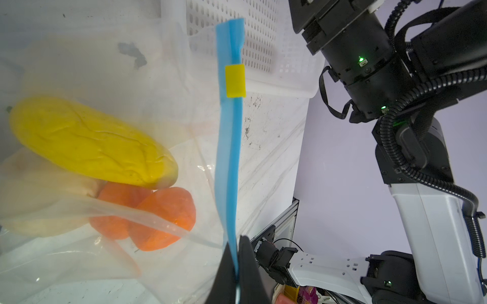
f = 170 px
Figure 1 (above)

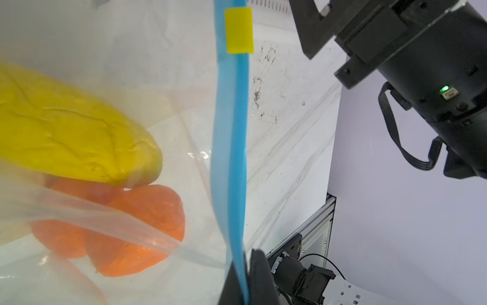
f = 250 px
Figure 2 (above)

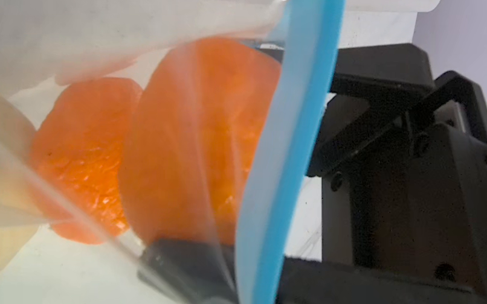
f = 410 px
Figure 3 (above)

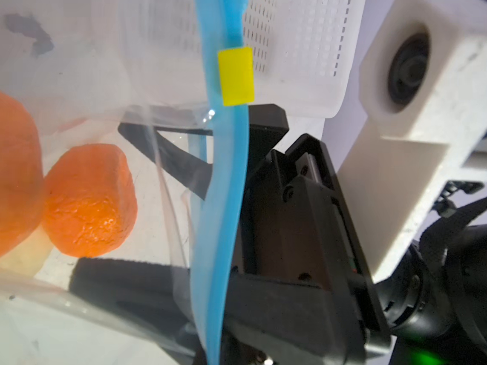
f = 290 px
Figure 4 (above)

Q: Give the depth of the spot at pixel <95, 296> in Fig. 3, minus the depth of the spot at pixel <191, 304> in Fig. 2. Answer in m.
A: -0.106
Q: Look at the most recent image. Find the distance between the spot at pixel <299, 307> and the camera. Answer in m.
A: 0.088
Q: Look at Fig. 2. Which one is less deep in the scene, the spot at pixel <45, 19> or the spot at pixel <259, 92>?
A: spot at pixel <45, 19>
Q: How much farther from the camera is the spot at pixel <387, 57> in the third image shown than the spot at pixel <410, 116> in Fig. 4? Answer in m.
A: 0.058
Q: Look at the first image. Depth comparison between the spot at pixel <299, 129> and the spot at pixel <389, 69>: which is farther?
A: spot at pixel <299, 129>
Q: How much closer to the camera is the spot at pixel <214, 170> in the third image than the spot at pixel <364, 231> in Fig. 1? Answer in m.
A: 0.531
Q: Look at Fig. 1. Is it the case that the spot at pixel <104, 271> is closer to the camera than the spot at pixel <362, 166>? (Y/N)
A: Y
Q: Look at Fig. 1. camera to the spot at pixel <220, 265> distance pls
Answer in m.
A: 0.072
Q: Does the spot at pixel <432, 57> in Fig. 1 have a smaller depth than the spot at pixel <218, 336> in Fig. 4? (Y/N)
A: N
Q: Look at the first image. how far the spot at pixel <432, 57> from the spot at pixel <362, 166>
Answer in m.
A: 0.533
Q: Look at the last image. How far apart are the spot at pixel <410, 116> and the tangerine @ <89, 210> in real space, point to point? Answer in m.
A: 0.134
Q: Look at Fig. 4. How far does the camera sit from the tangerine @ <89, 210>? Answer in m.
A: 0.134
